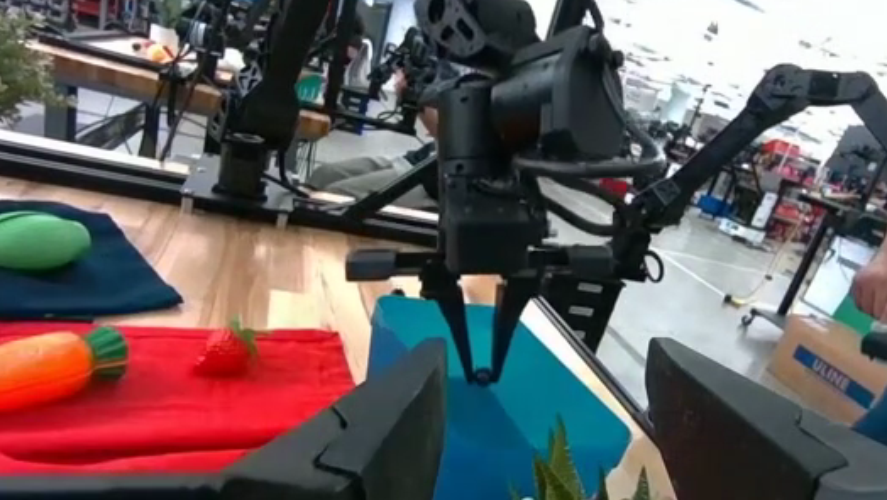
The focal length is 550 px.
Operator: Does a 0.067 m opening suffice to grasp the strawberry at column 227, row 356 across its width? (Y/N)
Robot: Y
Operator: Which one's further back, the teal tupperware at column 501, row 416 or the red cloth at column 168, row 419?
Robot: The teal tupperware
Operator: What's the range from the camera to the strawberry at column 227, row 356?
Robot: 38.9 cm
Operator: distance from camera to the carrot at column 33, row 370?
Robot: 30.2 cm
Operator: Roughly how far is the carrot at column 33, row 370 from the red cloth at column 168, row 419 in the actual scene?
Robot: 7.3 cm
